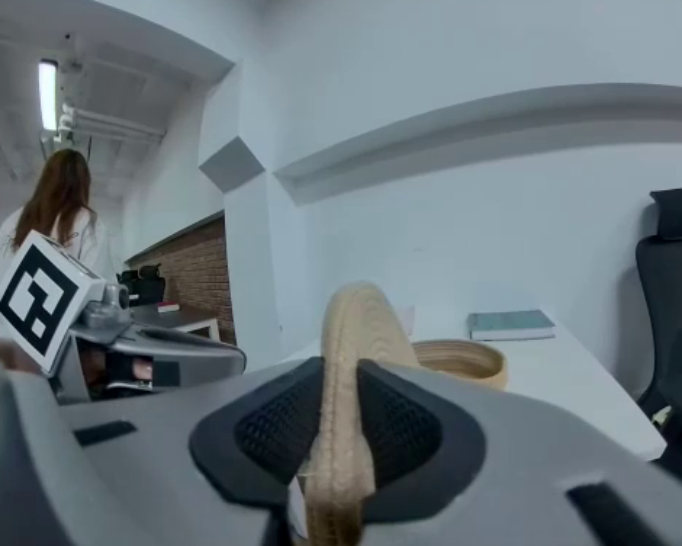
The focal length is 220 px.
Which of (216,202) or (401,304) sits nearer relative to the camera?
(401,304)

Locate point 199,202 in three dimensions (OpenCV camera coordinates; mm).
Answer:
(-1097, -527, 1465)

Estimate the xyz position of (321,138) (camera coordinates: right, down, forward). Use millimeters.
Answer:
(-80, -543, 791)

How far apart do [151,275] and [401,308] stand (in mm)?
2662

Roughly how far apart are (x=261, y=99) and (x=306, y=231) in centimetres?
73.1

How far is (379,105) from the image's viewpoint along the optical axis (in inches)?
25.72

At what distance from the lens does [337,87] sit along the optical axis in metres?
0.728

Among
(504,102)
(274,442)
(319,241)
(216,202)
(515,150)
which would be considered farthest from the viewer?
(216,202)

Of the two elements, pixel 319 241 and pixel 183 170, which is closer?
pixel 319 241

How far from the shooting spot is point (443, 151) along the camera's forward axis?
2.314 ft

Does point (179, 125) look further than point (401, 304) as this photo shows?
Yes

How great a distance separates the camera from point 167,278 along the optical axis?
2.312 meters

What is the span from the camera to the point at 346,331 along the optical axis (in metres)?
0.117

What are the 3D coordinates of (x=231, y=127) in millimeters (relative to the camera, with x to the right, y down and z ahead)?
(-512, -668, 824)

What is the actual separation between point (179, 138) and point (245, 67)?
1.563m

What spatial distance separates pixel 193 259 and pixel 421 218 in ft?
6.597

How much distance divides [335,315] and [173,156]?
275.9cm

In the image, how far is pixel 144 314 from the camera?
1350 mm

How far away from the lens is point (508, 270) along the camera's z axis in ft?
2.131

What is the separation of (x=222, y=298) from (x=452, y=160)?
1.741 m

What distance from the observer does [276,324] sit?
0.977 m

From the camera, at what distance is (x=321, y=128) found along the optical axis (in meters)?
0.786

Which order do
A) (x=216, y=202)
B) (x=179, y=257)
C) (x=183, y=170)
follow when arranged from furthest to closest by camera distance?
(x=179, y=257) → (x=183, y=170) → (x=216, y=202)
